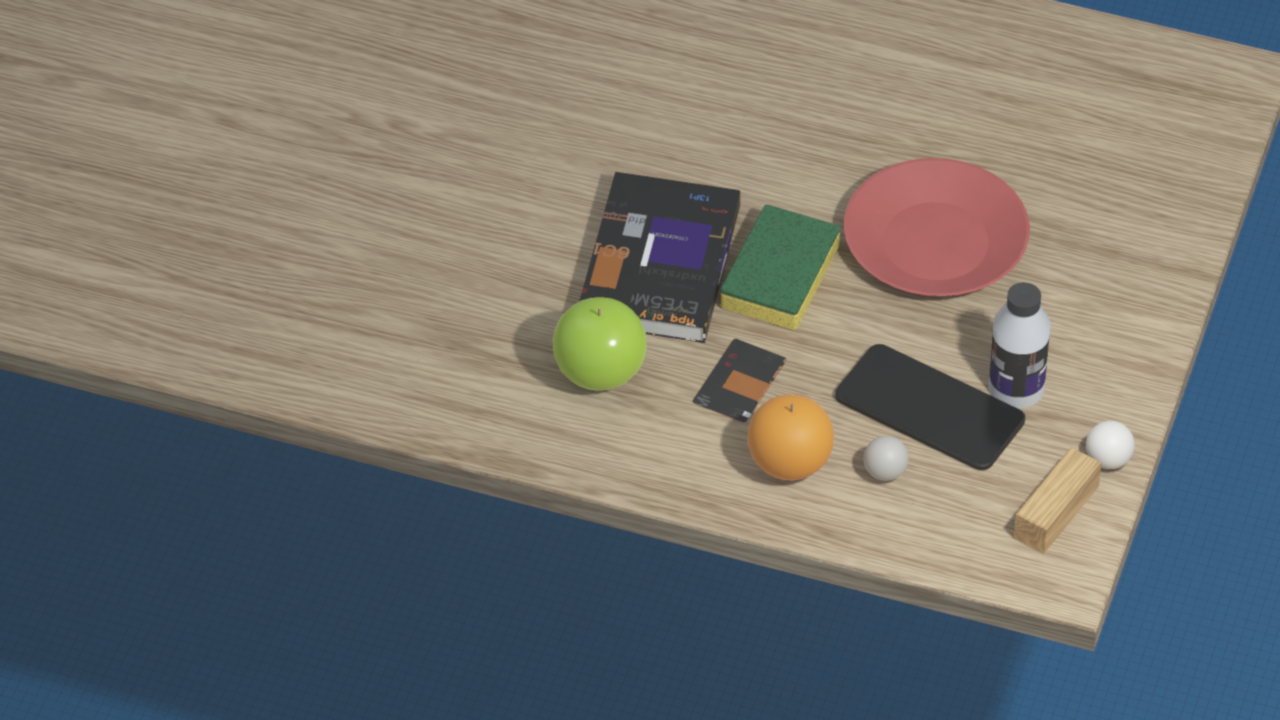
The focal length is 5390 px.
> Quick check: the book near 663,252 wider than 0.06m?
yes
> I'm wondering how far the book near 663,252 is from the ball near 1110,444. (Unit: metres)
0.5m
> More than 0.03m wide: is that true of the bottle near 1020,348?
yes
